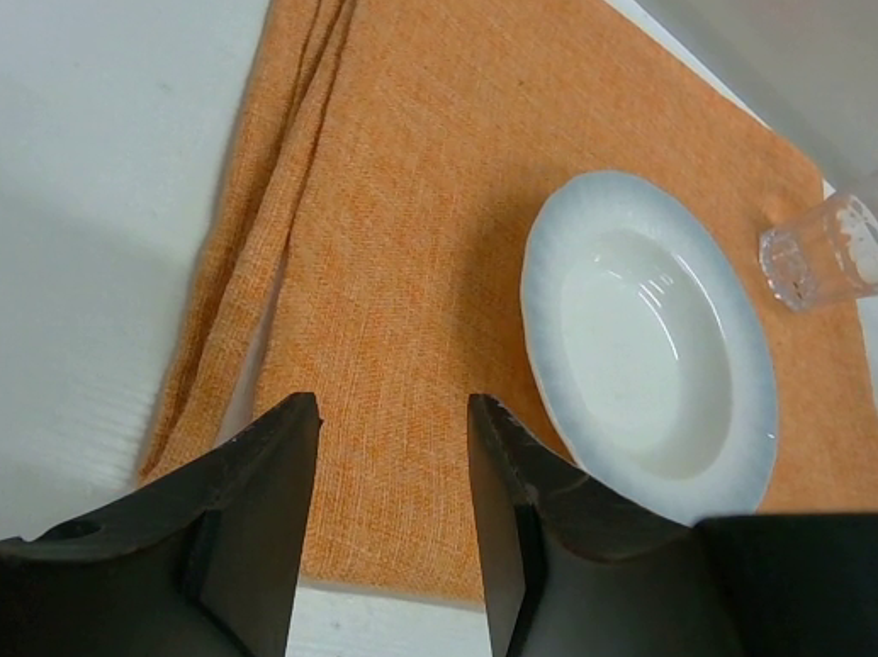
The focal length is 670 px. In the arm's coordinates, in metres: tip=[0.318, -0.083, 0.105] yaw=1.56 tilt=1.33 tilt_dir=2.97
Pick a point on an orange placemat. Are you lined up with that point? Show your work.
Orange placemat: at (440, 75)
Where the gripper would land if lowered straight down: (247, 478)
Offset right in the picture ~ 0.071 m
Offset up in the picture ~ 0.201 m
Picture right, in the arm's axes = (cos(yaw), sin(yaw)) = (cos(1.56), sin(1.56)) = (0.011, 1.000)
Picture up, in the arm's axes = (-sin(yaw), cos(yaw)) = (-1.000, 0.011)
Move = offset right * picture right + offset up * picture up = 0.071 * (0.011, 1.000) + 0.201 * (-1.000, 0.011) = (-0.200, 0.073) m
Target = tip + move = (0.318, -0.083) + (-0.200, 0.073) = (0.118, -0.010) m
Length of the move = sqrt((-0.200)**2 + 0.073**2) = 0.213 m
Lined up (within 0.02 m)? 0.213 >= 0.02, so no
